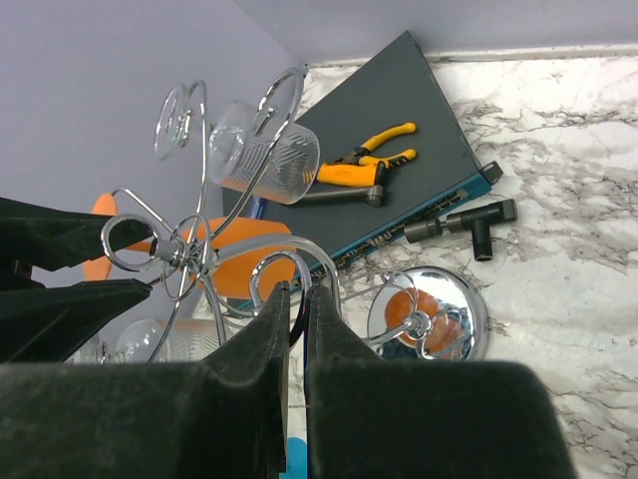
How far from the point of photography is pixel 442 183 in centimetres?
46.2

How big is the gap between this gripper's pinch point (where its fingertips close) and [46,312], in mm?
137

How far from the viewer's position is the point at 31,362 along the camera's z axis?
8.41 inches

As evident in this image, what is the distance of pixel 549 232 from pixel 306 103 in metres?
0.52

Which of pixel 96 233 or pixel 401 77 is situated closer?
pixel 96 233

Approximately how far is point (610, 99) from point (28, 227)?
531 millimetres

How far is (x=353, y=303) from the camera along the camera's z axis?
547 mm

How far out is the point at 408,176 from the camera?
1.631ft

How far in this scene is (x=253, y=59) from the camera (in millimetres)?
776

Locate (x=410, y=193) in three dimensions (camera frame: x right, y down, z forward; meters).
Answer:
(0.110, -0.061, 0.488)

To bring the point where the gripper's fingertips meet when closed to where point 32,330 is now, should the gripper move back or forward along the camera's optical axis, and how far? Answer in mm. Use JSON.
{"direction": "forward", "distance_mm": 45}

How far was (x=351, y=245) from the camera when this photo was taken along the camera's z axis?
1.723ft

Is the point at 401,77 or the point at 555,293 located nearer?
the point at 555,293

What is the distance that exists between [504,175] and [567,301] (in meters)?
0.16

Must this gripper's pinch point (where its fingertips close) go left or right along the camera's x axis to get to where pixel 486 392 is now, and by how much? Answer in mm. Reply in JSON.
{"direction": "right", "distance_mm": 20}

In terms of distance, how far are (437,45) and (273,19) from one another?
0.32 m

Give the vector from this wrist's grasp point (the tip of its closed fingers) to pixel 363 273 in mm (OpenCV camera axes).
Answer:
(64, 25, 400)

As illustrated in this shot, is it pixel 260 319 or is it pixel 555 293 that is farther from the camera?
pixel 555 293

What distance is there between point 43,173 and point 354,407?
73.3 cm

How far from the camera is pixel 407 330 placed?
461mm

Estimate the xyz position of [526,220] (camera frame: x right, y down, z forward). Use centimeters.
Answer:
(22.7, -2.5, 43.0)

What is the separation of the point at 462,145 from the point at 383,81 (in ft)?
0.61

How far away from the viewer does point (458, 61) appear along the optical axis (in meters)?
0.56

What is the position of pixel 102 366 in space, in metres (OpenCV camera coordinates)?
(-0.020, 0.011, 0.035)

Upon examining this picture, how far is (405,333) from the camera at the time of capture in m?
0.46

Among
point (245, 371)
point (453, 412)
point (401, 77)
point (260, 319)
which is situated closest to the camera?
point (453, 412)

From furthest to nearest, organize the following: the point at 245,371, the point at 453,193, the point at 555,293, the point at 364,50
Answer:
the point at 364,50
the point at 453,193
the point at 555,293
the point at 245,371
